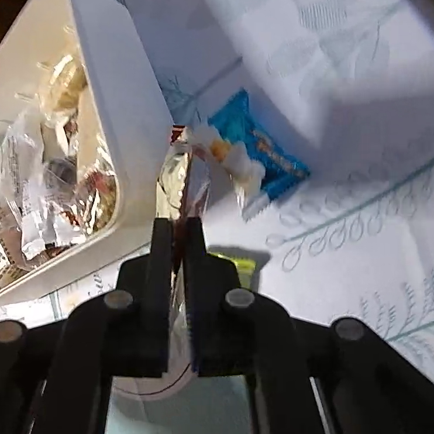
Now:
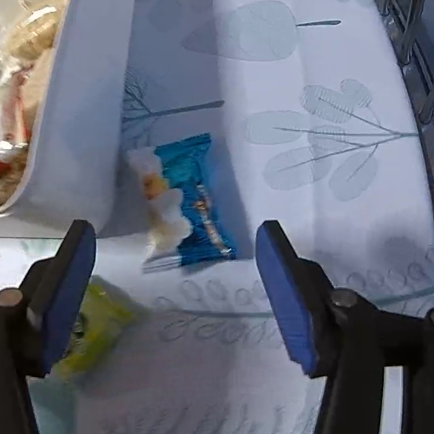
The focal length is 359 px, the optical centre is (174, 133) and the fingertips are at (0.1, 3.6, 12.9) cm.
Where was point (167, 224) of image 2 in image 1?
[244, 173]
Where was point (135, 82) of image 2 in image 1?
[167, 78]
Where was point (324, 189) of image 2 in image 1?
[354, 83]
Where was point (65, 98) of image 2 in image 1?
[118, 120]
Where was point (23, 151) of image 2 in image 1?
[105, 176]
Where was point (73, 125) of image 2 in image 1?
[135, 137]
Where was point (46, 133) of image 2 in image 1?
[117, 153]
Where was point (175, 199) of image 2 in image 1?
[241, 151]
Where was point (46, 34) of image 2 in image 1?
[75, 79]
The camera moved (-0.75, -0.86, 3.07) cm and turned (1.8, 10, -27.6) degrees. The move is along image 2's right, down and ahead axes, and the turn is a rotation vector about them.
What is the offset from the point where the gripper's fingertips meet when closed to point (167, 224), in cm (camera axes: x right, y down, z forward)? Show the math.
Same point in image 1: (244, 173)
Lens distortion: small
With the camera's turn undone = (244, 173) rotated by (-1.8, -10, 27.6) degrees = (154, 196)
Disparity in y = 196 - 224 = -28 px
Pixels from centre = 196 - 133 = 63 px
Depth = (focal length · move down - pixels from centre · move ahead) / disparity = (359 · (-0.86) - 63 · 3.07) / (-28) = (-308.74 - 193.41) / (-28) = -502.15 / (-28) = 17.9 cm
Right of the camera = (x - centre x) · depth / focal length = (167 - 174) · 17.9 / 359 = -0.3 cm
Down from the camera = (y - centre y) · depth / focal length = (224 - 133) · 17.9 / 359 = 4.5 cm
From the fingertips = (right, down, depth) - fingertips = (-0.3, 4.5, 17.9) - (0.1, 3.6, 12.9) = (-0.4, 0.9, 5.0) cm
Between the fingers? no
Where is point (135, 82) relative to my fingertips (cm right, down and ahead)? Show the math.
Same point in image 1: (167, 78)
Lens distortion: small
With the camera's turn undone = (167, 78) rotated by (-1.8, -10, 27.6) degrees = (130, 77)
Disparity in x = 130 - 135 = -5 px, too small to triangulate
Depth ≈ 26.3 cm
Right of the camera = (x - centre x) · depth / focal length = (135 - 174) · 26.3 / 359 = -2.9 cm
Down from the camera = (y - centre y) · depth / focal length = (82 - 133) · 26.3 / 359 = -3.7 cm
From the fingertips = (right, down, depth) - fingertips = (-2.9, -3.7, 26.3) - (0.1, 3.6, 12.9) = (-3.0, -7.3, 13.4) cm
Between the fingers? no
